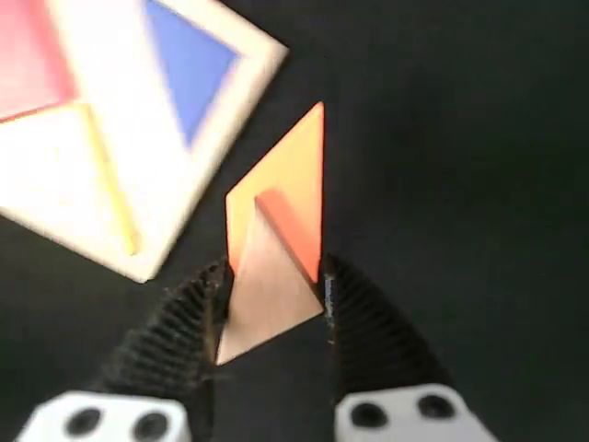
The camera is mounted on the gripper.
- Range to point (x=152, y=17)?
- 168mm
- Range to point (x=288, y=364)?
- 231mm
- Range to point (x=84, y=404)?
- 76mm
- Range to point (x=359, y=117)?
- 183mm
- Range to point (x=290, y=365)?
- 231mm
